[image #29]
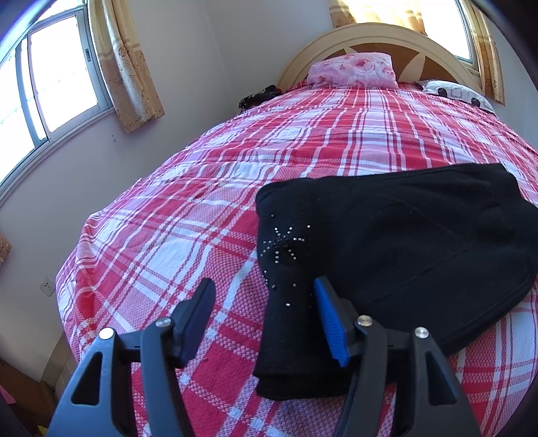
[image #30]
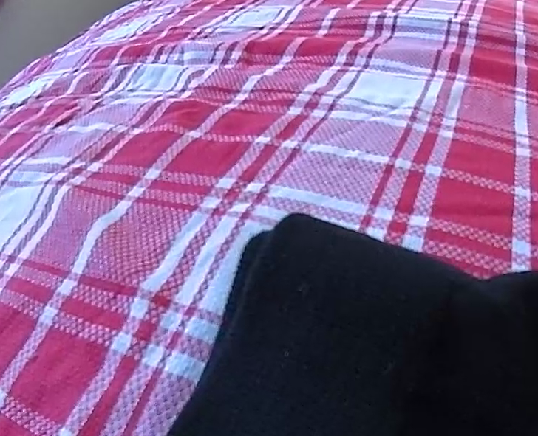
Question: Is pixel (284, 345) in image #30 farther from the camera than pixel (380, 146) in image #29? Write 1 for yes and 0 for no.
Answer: 0

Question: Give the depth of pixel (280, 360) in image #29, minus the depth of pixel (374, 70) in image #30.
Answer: -0.211 m

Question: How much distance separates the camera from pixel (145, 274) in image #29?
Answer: approximately 0.176 m

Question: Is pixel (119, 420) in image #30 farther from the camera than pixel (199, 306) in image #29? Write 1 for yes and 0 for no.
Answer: 1

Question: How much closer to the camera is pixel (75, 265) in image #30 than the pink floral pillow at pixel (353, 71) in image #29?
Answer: 0.634 m

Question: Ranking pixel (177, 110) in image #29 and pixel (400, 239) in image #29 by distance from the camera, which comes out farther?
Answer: pixel (177, 110) in image #29

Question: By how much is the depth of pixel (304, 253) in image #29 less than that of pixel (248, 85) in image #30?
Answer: 0.167 m

